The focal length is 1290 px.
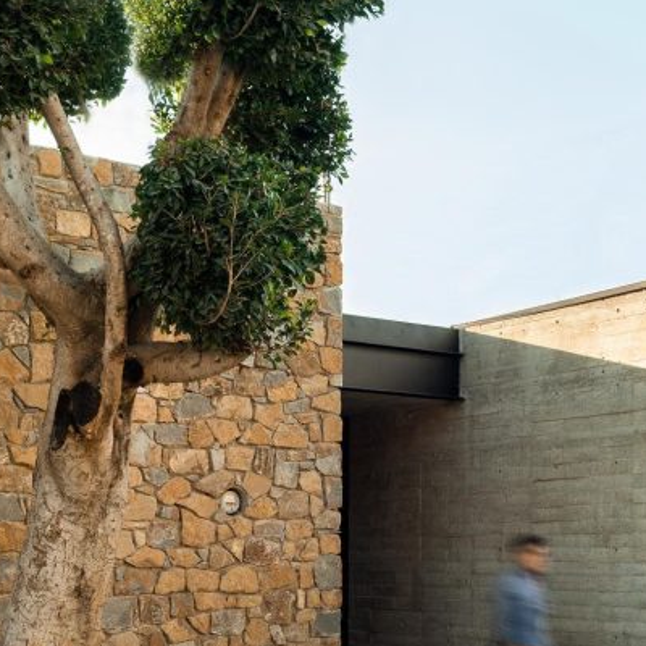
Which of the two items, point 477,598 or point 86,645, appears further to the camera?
point 477,598

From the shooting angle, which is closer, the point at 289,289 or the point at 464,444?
the point at 289,289

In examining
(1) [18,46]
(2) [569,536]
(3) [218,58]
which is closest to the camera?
(1) [18,46]

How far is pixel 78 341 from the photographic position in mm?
6445

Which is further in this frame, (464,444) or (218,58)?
(464,444)

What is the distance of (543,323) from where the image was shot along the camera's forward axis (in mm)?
10299

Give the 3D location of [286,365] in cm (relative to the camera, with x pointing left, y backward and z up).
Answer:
(26, -925, -31)

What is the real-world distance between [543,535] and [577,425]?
0.90m

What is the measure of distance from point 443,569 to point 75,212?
4.67 meters

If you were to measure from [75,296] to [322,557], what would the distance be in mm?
3602

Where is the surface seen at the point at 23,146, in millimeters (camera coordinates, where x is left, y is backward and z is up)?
(1578, -6786, 931)

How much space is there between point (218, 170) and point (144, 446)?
2829 mm

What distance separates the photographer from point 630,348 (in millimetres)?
9572

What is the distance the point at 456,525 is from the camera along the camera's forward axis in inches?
432

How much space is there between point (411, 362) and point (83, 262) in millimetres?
3388

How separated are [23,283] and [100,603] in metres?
1.64

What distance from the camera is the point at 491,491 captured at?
10639mm

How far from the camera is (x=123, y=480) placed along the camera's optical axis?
650 cm

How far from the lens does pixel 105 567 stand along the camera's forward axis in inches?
252

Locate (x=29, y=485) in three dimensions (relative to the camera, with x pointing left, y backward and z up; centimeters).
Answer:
(178, -782, -98)

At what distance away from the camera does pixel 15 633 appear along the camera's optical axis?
6236 millimetres

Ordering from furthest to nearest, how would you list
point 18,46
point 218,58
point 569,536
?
point 569,536, point 218,58, point 18,46

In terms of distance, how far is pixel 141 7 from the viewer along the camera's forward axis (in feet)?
24.0
